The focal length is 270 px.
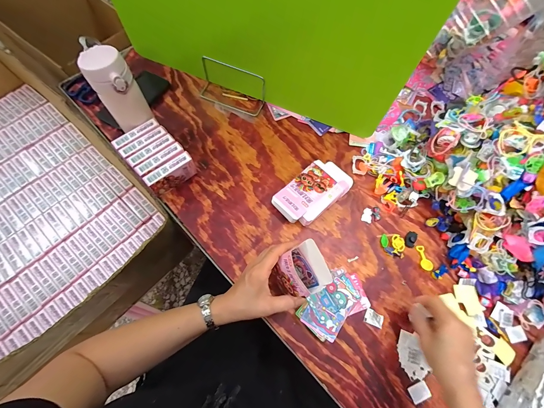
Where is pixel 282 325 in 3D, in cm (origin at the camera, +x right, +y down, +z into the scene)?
(1.9, 21.0, 45.8)

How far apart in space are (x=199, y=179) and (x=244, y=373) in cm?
36.1

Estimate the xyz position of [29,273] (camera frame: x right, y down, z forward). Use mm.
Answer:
(-536, 154, 585)

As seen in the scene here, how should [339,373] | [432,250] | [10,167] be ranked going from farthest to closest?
[10,167] → [432,250] → [339,373]

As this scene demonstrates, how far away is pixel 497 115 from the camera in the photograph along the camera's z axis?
49.2cm

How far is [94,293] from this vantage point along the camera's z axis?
1.477 ft

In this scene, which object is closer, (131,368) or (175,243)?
(131,368)

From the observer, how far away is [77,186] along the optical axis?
2.192 feet

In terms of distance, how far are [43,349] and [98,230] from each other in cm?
25.5

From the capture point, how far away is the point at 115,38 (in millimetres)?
673

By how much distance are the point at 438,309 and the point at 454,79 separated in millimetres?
600

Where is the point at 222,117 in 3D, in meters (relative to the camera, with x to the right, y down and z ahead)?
(-0.115, -0.200, 0.609)

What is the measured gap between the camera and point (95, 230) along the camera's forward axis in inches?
24.66

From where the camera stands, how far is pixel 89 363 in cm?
33.6

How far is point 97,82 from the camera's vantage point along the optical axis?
0.41m

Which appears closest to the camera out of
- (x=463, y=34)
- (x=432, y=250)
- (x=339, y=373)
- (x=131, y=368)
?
(x=131, y=368)

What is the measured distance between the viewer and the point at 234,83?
2.153ft

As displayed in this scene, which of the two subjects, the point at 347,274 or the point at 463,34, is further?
the point at 463,34

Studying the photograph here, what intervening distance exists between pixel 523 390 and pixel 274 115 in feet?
2.16

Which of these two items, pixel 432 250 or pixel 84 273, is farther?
pixel 84 273

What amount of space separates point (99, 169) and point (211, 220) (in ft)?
1.27

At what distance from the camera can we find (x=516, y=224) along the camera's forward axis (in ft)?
1.56

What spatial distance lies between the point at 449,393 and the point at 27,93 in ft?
3.56
